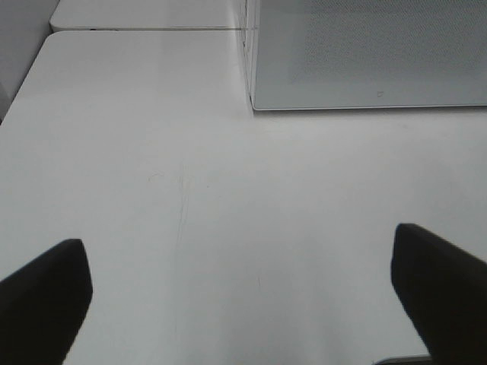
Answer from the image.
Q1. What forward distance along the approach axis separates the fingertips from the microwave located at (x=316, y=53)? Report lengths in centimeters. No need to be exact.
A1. 39 centimeters in the pointing direction.

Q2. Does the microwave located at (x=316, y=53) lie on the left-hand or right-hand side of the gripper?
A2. Confirmed: right.

